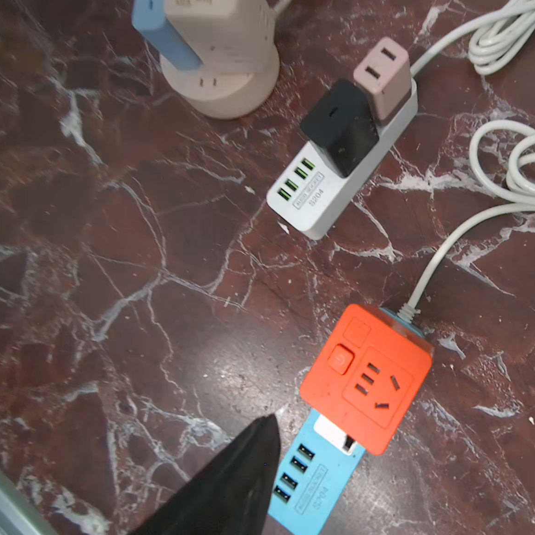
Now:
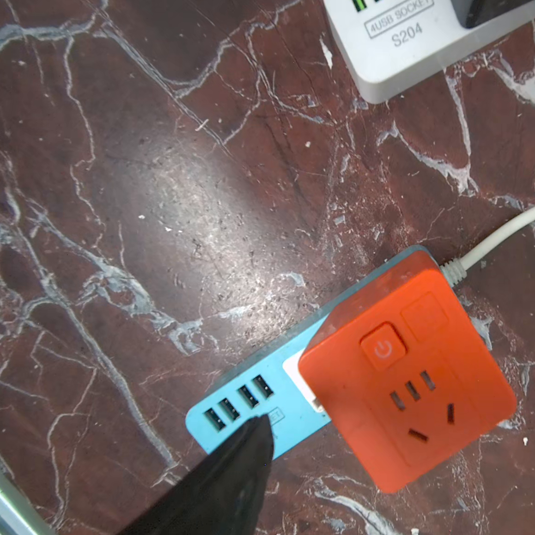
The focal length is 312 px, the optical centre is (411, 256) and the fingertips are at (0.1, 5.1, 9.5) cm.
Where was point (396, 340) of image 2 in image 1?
[345, 352]
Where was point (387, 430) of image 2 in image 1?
[362, 410]
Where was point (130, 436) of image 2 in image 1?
out of view
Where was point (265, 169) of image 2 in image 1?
[270, 309]
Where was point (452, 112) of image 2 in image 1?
[366, 219]
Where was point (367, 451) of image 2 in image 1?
[356, 430]
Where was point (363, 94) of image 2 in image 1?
[310, 237]
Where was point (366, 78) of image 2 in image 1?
[303, 229]
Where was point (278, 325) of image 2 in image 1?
[308, 409]
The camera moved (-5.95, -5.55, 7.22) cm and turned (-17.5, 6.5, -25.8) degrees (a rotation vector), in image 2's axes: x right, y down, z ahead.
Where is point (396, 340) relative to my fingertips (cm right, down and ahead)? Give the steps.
Same point in image 1: (345, 352)
Lens distortion: small
Corrected for the turn = (345, 352) rotated by (17.5, -6.5, 25.8) degrees = (296, 213)
Shift in y = 213 - 340 = -127 px
Pixels from centre = 213 - 256 = -43 px
Depth = (focal length * move down - pixels from centre * move ahead) / shift = (312 * (-5.55) - (-43) * 7.22) / (-127) = (-1731.6 - (-310.46)) / (-127) = -1421.14 / (-127) = 11.2 cm
Right of the camera ≈ -0.5 cm
Down from the camera ≈ 2.8 cm
From the fingertips = (right, down, depth) - fingertips = (-0.5, 2.8, 11.2) - (0.1, 5.1, 9.5) = (-0.6, -2.3, 1.7) cm
Is that point where the fingertips would close? no
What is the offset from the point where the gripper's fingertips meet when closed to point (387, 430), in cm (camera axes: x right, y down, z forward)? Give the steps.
Same point in image 1: (362, 410)
Lens distortion: small
Corrected for the turn = (362, 410) rotated by (17.5, -6.5, 25.8) degrees = (292, 269)
Shift in y = 269 - 430 = -161 px
Pixels from centre = 269 - 256 = 13 px
Depth = (focal length * move down - pixels from centre * move ahead) / shift = (312 * (-5.55) - 13 * 7.22) / (-161) = (-1731.6 - 93.86) / (-161) = -1825.46 / (-161) = 11.3 cm
Right of the camera ≈ -0.9 cm
Down from the camera ≈ 5.9 cm
From the fingertips = (right, down, depth) - fingertips = (-0.9, 5.9, 11.3) - (0.1, 5.1, 9.5) = (-1.0, 0.8, 1.8) cm
Is that point where the fingertips would close? maybe
